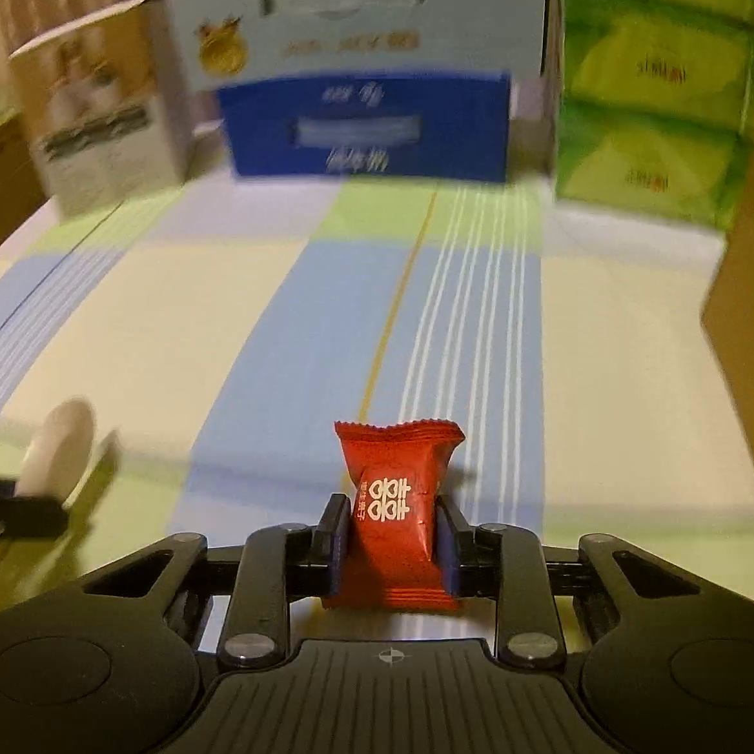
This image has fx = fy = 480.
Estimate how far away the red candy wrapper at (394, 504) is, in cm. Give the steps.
Physical size ≈ 5.4 cm
Endpoints: (390, 607), (398, 425)
Size in pixels = √((398 − 390)² + (607 − 425)²) = 182 px
Distance from the camera = focal length × physical size / size in pixels = 480 × 5.4 / 182 = 14.2 cm
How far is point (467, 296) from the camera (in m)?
0.251
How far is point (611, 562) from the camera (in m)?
0.078
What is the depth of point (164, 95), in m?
0.320
